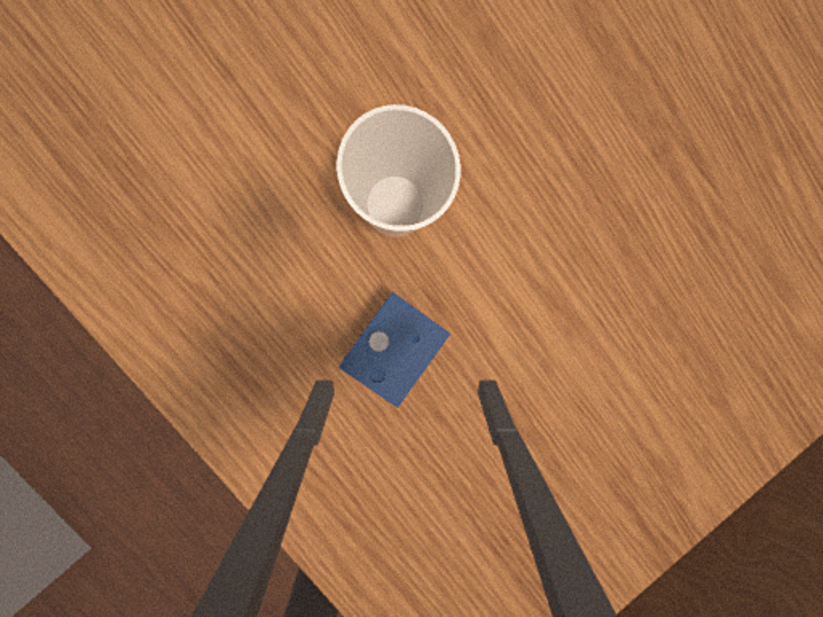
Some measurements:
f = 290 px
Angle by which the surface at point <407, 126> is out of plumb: 9°
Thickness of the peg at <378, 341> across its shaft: 1.5 cm
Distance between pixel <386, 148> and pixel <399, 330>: 14.1 cm
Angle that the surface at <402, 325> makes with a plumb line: 90°
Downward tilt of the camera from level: 84°
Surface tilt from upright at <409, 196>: 89°
